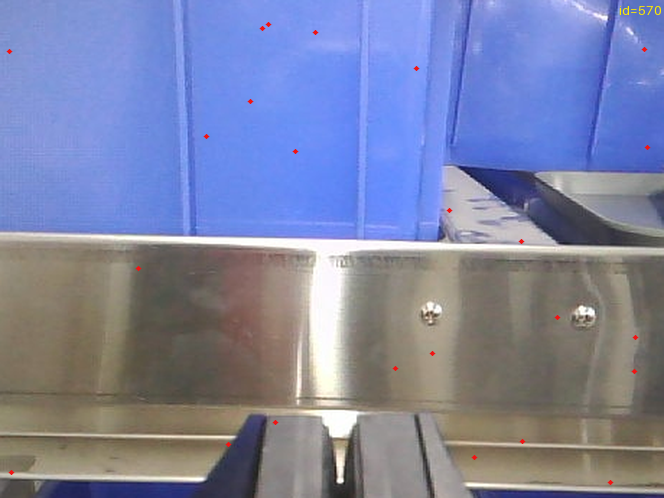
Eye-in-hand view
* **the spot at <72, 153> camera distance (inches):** 11.2
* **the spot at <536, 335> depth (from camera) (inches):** 10.7
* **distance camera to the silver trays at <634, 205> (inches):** 20.1
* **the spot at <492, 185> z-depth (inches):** 22.6
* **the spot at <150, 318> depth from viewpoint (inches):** 10.7
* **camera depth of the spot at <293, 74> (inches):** 10.8
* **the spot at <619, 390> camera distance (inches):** 10.8
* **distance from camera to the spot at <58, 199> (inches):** 11.3
